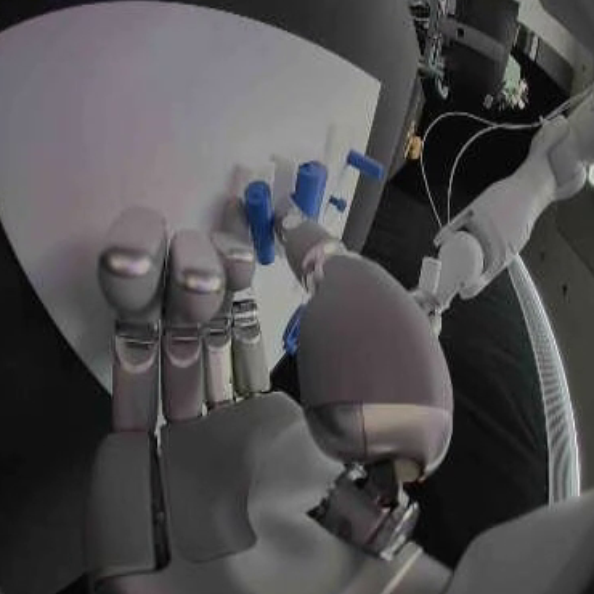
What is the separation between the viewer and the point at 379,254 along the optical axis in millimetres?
1517

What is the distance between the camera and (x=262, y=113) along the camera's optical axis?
103 millimetres

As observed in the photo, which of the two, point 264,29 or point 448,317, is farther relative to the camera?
point 448,317

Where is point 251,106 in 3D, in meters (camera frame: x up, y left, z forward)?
(0.081, 0.023, 0.095)

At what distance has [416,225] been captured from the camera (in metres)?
1.951

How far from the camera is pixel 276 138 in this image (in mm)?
123

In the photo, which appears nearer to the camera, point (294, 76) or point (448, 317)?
point (294, 76)

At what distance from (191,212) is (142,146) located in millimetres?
39

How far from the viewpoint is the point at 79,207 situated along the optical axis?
4.9 centimetres

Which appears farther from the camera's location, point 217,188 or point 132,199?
point 217,188

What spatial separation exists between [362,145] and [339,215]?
90 mm

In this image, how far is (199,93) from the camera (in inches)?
2.73

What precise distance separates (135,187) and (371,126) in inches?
13.02

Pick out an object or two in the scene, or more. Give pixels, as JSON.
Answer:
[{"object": "small blue peg", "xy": [259, 219]}]

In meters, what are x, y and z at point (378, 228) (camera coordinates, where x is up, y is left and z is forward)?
(0.445, -0.691, 1.725)

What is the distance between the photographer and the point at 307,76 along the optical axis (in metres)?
0.116

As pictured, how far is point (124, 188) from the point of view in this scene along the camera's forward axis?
0.062m

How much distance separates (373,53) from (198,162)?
0.243 m
